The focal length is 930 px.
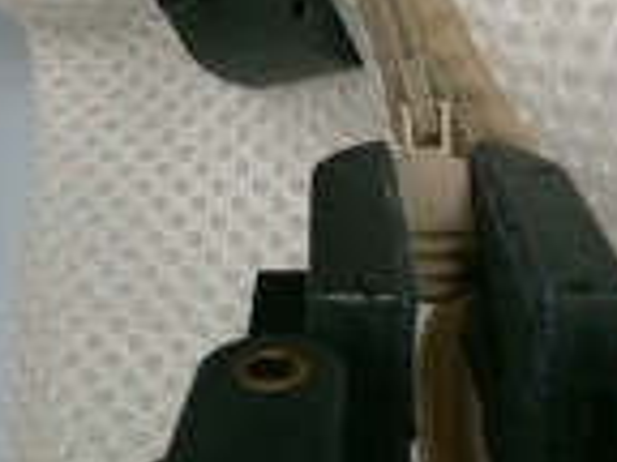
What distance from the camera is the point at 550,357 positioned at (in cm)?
7.5

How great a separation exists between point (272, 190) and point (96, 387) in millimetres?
42

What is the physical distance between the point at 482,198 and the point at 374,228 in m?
0.014

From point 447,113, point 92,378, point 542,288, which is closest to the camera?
point 542,288

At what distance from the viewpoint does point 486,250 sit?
0.297 ft

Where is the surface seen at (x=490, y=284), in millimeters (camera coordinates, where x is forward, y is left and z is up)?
(88, -17, -5)

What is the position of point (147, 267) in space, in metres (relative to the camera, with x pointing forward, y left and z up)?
(0.156, 0.026, -0.006)

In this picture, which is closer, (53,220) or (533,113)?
(533,113)

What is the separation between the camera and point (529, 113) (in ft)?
0.375

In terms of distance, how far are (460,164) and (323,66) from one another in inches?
1.69

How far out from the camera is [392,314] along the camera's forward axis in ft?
0.251

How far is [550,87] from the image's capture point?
113mm

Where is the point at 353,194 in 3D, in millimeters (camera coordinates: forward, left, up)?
(92, -5, 4)

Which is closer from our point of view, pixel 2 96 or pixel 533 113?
pixel 533 113

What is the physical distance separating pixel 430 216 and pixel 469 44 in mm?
26

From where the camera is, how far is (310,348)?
0.073 metres

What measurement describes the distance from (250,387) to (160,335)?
8.4 centimetres

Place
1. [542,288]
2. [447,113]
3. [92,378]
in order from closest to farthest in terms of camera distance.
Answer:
1. [542,288]
2. [447,113]
3. [92,378]

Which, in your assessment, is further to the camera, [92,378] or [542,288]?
[92,378]

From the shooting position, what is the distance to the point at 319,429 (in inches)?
2.56

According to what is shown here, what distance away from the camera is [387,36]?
114 millimetres

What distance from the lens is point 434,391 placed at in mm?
99
